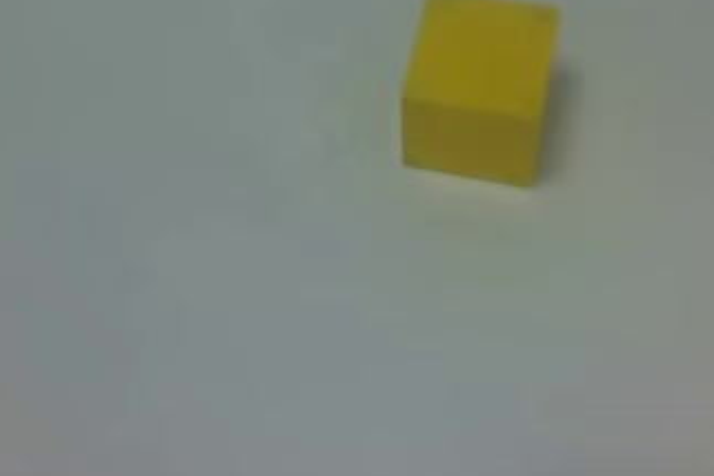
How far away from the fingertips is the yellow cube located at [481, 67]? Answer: 27.8 centimeters.
